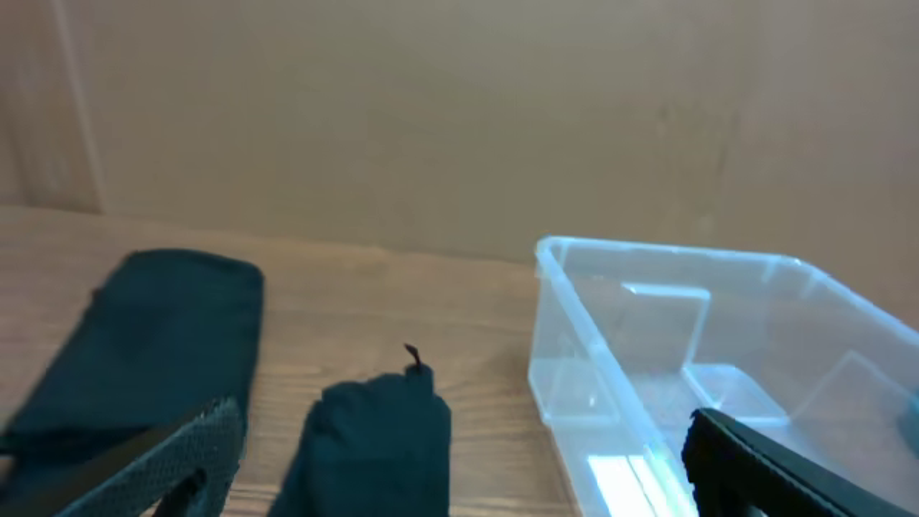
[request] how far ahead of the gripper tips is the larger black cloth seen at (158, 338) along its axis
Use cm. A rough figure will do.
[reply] 22 centimetres
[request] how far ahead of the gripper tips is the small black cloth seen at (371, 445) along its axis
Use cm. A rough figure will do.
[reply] 15 centimetres
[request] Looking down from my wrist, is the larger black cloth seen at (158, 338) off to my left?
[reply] Yes
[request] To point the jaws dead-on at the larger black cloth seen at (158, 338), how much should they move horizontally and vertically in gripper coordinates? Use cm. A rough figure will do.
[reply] 23 centimetres left / 14 centimetres down
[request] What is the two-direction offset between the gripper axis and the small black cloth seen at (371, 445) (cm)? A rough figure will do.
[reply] 6 centimetres left / 18 centimetres down
